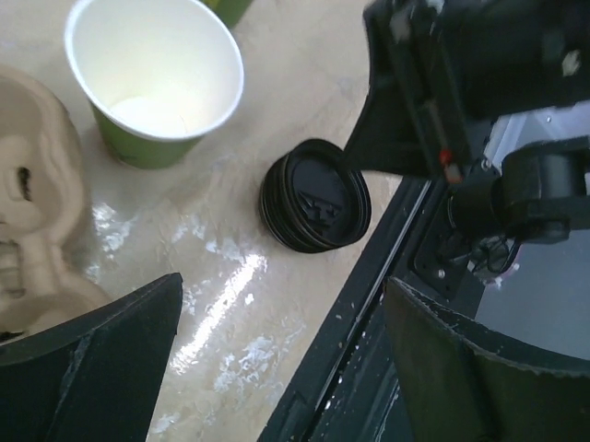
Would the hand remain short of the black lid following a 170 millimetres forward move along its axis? no
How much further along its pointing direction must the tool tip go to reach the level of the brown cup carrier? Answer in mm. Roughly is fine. approximately 62 millimetres
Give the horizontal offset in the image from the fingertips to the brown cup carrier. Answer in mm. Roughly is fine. left by 133 millimetres
